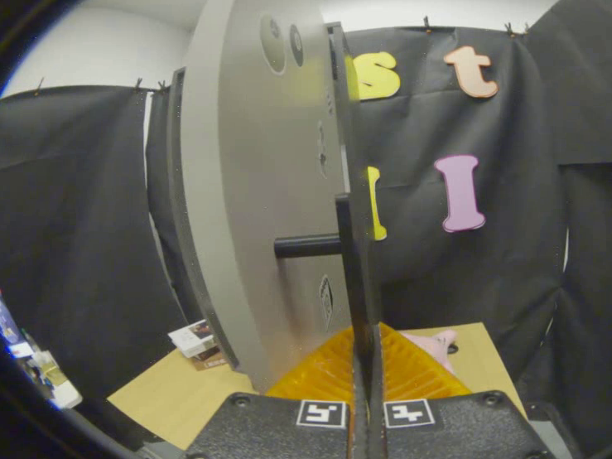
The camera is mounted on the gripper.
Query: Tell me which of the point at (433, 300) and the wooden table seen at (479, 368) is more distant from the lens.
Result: the point at (433, 300)
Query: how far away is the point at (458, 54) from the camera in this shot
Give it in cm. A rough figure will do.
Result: 73cm
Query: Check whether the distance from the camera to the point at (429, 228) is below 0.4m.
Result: no
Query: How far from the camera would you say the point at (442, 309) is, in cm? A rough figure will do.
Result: 97cm
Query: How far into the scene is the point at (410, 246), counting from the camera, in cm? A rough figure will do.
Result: 95cm
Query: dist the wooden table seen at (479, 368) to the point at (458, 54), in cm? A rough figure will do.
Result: 129cm
